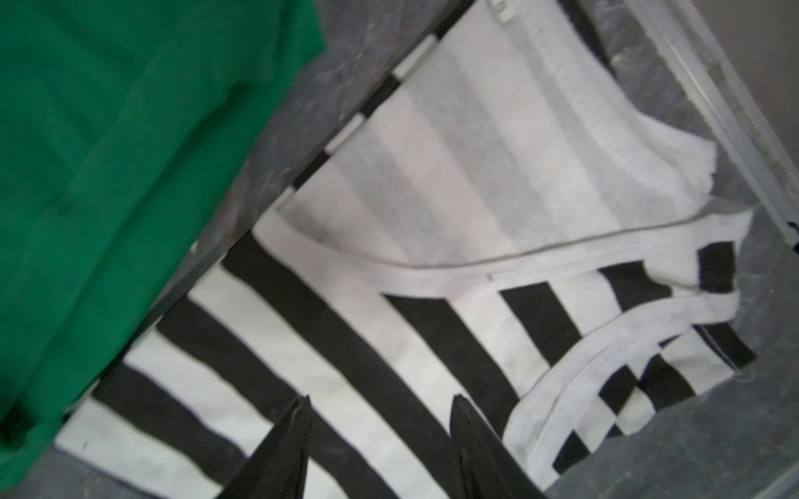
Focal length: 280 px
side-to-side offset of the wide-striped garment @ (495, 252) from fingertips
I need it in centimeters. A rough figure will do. About 5 centimeters right.
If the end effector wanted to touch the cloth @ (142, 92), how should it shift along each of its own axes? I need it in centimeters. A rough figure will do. Move the gripper 9 centimeters left, 9 centimeters up and 5 centimeters forward.
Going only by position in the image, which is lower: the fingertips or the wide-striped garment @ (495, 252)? In the image, the fingertips appear lower than the wide-striped garment @ (495, 252).
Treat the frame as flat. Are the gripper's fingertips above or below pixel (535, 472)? The gripper's fingertips appear above pixel (535, 472) in the frame.
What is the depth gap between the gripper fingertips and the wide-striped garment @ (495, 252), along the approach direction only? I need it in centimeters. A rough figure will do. Estimated 5 centimeters.
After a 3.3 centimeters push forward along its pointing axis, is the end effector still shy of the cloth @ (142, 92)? yes
